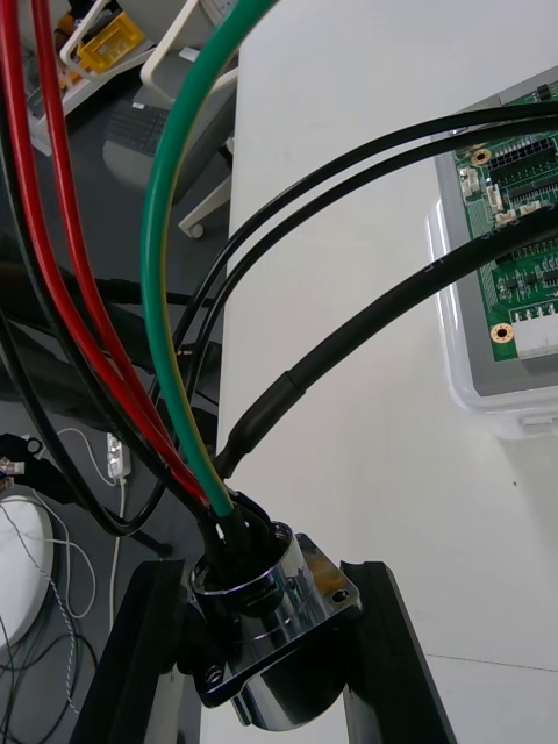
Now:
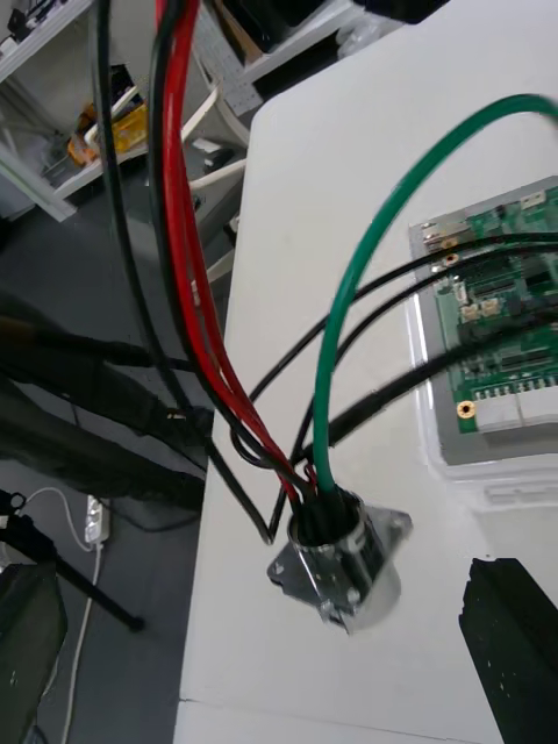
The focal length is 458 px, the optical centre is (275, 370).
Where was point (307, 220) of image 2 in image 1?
[310, 130]
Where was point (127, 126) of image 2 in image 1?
[106, 39]
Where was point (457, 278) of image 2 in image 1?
[490, 180]
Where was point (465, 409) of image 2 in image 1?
[501, 333]
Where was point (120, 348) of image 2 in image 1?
[122, 286]
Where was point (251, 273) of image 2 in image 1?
[252, 196]
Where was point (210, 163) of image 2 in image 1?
hidden
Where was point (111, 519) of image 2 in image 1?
[130, 455]
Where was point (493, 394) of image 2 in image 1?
[535, 315]
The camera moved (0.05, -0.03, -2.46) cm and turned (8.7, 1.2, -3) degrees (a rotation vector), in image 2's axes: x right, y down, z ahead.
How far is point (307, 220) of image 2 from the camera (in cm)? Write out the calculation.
Same point in image 1: (310, 130)
Lens distortion: small
Without the rotation = (310, 130) rotated by (-8.7, -1.2, 3) degrees = (308, 215)
Shift in y = 215 − 220 = -5 px, too small to triangulate
Depth by eye ≈ 60.0 cm
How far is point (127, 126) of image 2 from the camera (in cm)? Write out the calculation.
Same point in image 1: (106, 39)
Lens distortion: small
Without the rotation = (106, 39) rotated by (-8.7, -1.2, 3) degrees = (125, 126)
Shift in x = 125 − 127 = -2 px, too small to triangulate
Depth by eye ≈ 247.1 cm
